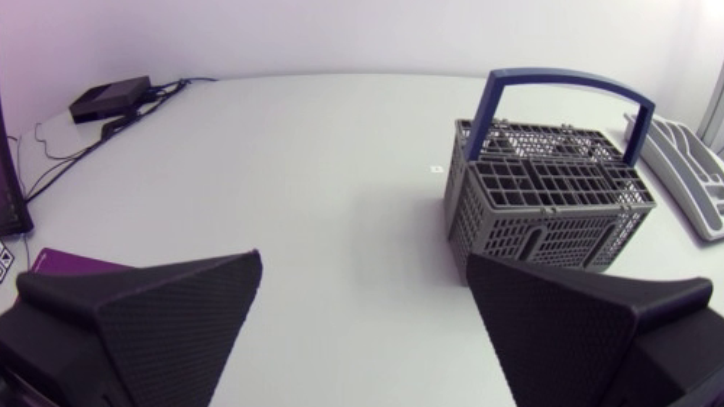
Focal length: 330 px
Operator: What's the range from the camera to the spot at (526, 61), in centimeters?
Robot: 72.2 cm.
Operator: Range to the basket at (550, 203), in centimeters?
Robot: 25.6 cm.
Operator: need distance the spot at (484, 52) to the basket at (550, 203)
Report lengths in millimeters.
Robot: 606 mm.
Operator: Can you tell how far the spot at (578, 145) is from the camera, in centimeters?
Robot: 31.8 cm.
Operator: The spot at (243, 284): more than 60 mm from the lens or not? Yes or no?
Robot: Yes.
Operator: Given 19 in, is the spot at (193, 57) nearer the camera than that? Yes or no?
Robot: No.
